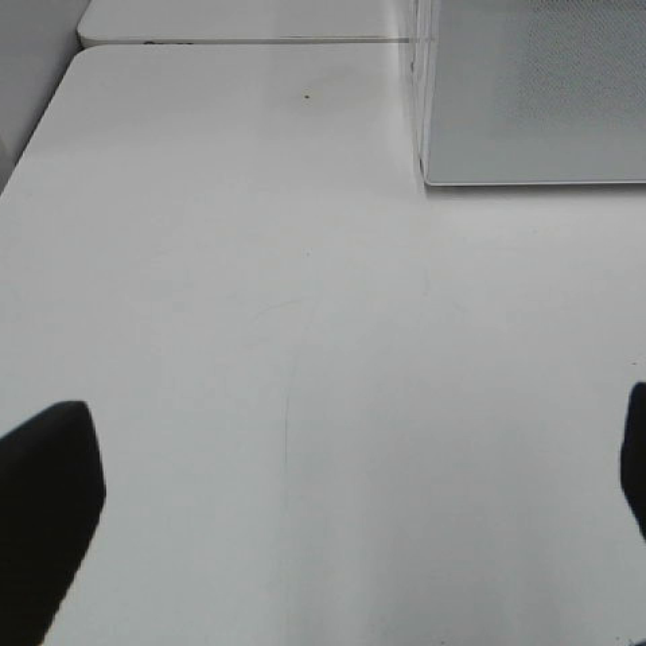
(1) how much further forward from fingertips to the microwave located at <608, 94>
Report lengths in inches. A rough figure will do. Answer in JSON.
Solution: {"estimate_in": 15}
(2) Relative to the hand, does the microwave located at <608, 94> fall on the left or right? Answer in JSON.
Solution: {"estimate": "right"}
